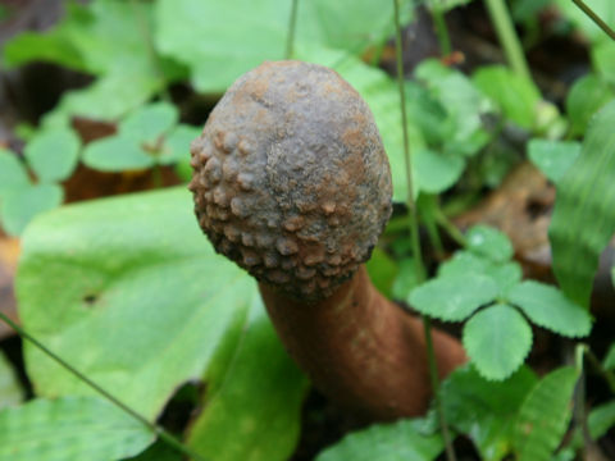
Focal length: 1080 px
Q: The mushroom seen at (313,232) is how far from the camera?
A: The mushroom seen at (313,232) sits about 19.4 cm away.
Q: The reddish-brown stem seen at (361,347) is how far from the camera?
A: The reddish-brown stem seen at (361,347) sits about 23.0 cm away.
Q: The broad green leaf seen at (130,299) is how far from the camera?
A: The broad green leaf seen at (130,299) sits about 25.6 cm away.
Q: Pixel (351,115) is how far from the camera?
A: Pixel (351,115) sits about 19.0 cm away.
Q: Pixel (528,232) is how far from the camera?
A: Pixel (528,232) sits about 28.5 cm away.
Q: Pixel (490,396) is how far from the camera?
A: Pixel (490,396) sits about 23.4 cm away.
